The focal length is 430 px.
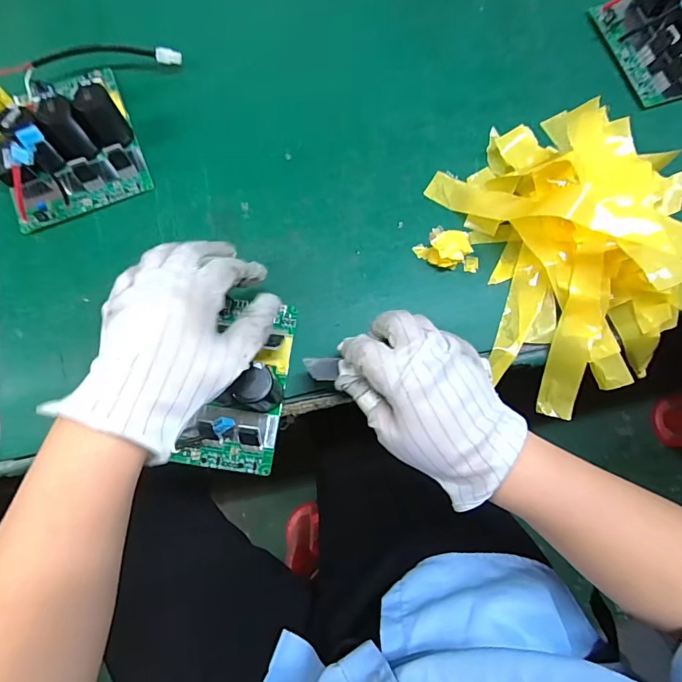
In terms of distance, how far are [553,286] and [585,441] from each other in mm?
887

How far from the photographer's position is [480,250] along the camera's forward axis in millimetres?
379

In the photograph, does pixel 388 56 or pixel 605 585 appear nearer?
pixel 605 585

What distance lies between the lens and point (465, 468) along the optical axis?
275 millimetres

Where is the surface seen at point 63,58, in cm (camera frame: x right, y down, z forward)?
(-26.2, -26.6, 40.6)

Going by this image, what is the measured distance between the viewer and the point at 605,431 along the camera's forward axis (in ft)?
3.492

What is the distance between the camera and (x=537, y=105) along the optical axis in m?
0.406

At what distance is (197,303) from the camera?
25.7cm

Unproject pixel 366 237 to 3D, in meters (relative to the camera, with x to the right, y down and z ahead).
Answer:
(0.023, -0.092, 0.380)

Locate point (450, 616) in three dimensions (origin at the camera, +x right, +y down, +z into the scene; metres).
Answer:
(0.090, 0.227, 0.354)

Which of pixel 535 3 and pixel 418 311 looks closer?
pixel 418 311

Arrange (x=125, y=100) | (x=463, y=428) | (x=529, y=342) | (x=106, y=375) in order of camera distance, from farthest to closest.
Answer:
(x=125, y=100) > (x=529, y=342) > (x=463, y=428) > (x=106, y=375)

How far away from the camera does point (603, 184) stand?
1.002 feet

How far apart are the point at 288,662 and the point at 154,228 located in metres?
0.402

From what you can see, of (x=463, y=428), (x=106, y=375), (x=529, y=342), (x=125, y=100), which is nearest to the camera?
(x=106, y=375)

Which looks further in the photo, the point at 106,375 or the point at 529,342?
the point at 529,342

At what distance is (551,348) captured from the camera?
35.5 cm

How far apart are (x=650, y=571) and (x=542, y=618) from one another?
12.5cm

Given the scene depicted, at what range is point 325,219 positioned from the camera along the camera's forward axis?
0.388 meters

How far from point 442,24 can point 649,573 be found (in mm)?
504

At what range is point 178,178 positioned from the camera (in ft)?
1.309

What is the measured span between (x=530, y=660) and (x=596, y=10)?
56.1cm

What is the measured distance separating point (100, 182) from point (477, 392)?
37.4 centimetres
